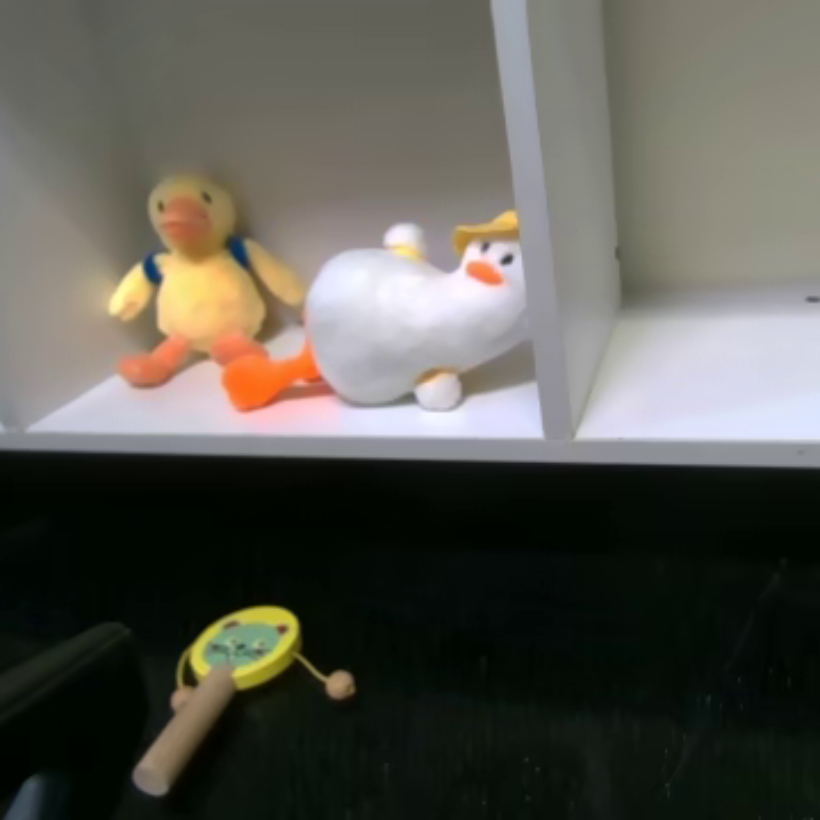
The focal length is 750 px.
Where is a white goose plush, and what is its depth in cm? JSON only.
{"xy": [408, 322], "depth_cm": 34.7}
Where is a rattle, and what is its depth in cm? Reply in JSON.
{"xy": [242, 652], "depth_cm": 34.4}
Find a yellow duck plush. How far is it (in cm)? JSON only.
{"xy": [212, 306], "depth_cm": 45.8}
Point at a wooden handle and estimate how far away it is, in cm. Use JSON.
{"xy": [162, 766], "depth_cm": 28.7}
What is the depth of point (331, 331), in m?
0.361
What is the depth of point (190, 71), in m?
0.469
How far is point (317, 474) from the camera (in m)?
0.513
